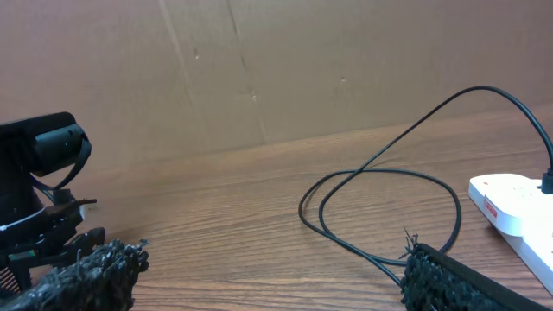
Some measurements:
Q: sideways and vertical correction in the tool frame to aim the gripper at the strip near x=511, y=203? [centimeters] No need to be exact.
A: 22 centimetres to the right and 8 centimetres down
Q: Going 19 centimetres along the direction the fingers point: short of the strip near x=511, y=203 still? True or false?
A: false
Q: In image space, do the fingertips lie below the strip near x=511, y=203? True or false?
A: true
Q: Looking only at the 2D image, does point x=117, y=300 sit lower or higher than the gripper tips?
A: lower
